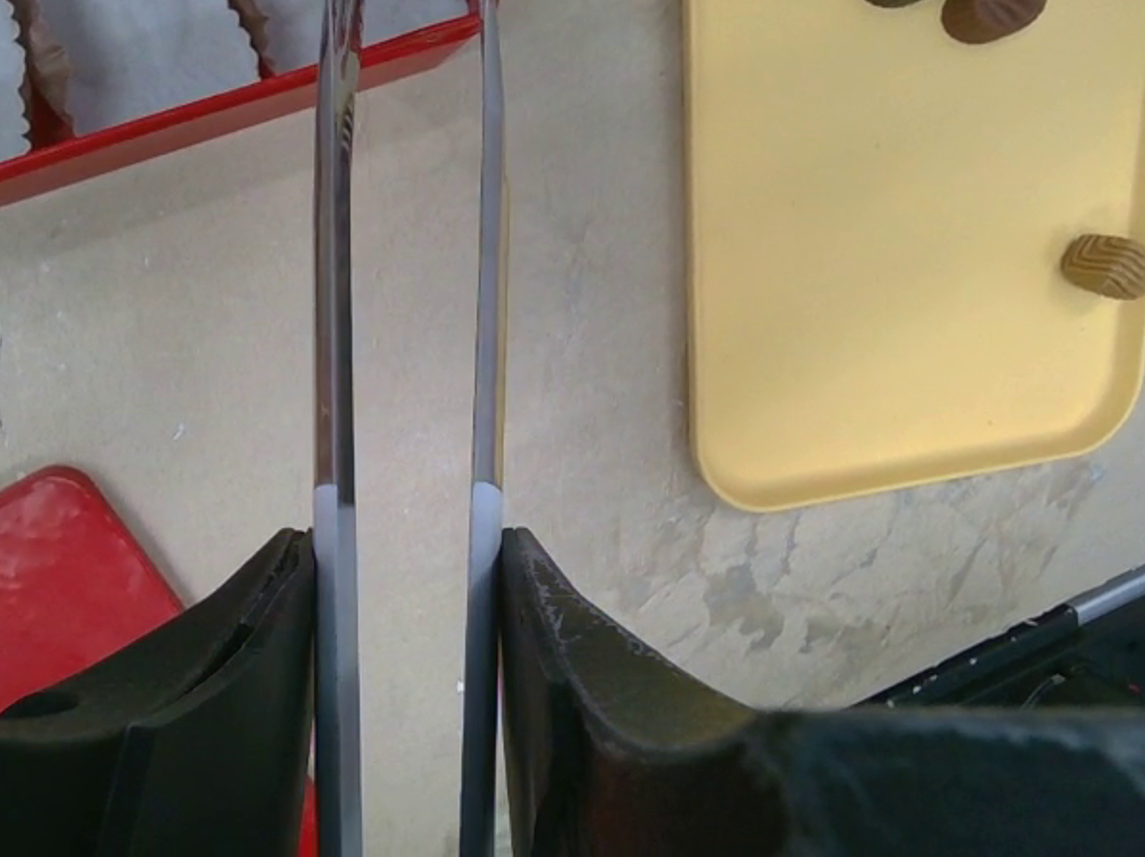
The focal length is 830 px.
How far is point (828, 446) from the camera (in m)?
0.35
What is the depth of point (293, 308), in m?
0.29
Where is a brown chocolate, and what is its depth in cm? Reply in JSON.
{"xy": [998, 4], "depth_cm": 30.5}
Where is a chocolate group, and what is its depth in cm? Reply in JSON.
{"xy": [1109, 264], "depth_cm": 33.3}
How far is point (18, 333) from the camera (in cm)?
26.8
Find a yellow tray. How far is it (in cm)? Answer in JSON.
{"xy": [906, 157], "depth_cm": 32.7}
